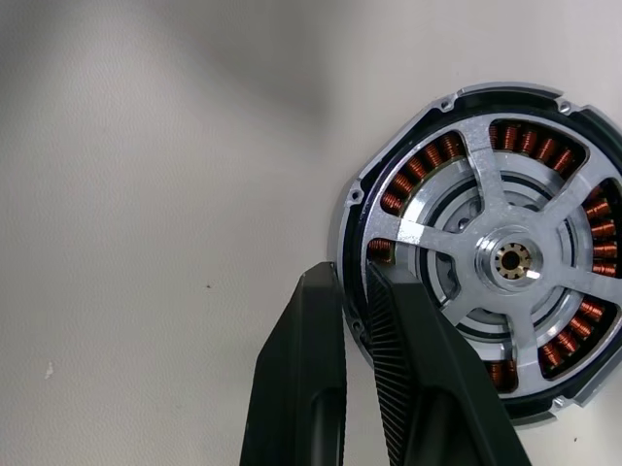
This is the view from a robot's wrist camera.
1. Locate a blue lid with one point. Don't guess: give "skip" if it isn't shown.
skip
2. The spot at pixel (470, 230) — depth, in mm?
113
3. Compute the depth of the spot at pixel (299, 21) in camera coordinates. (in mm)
129
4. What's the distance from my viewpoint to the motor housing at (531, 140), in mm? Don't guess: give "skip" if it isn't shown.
116
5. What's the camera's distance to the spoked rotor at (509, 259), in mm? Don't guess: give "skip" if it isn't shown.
113
